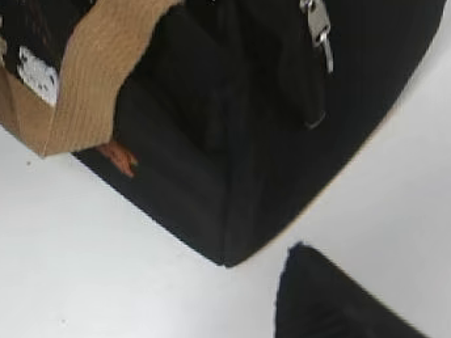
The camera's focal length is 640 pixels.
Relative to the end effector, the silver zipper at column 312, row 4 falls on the right.
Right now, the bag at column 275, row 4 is 5.2 inches from the gripper tips.
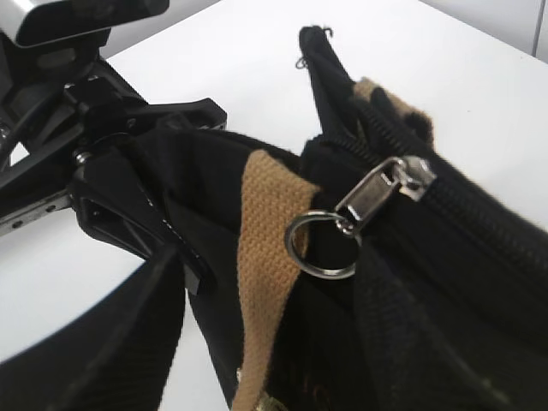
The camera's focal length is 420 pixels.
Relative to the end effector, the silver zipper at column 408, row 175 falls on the right.
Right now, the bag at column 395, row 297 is 1.6 inches from the gripper tips.
